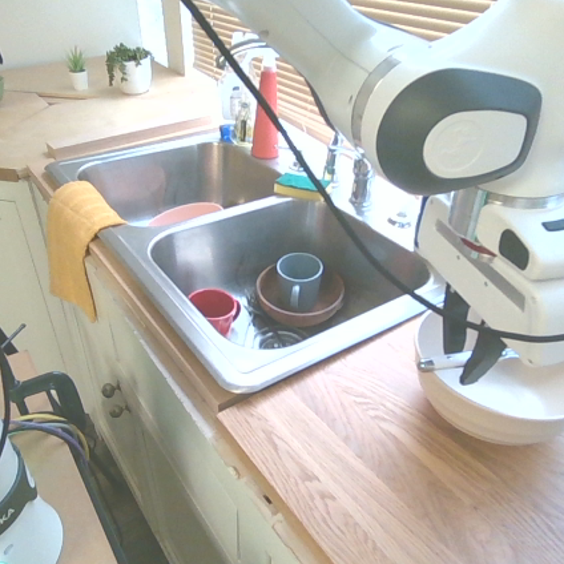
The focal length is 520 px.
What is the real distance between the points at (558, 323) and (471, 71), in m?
0.194
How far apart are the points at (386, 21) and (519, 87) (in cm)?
14.5
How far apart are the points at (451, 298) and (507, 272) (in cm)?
10.3
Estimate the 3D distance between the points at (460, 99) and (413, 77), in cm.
3.2
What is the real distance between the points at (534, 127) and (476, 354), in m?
0.232
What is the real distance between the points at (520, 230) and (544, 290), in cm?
4.6
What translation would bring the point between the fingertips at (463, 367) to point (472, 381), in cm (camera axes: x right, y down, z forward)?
-0.3, 0.9, -3.1
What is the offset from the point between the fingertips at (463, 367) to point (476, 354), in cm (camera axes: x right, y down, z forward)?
-0.7, -2.0, -4.9
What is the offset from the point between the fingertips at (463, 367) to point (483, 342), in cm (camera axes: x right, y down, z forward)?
-0.7, -3.2, -6.3
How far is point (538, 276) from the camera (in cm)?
37.0
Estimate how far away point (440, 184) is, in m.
0.350
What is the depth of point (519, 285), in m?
0.413
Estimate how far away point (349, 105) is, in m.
0.383
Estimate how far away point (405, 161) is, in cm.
34.2
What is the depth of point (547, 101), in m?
0.343
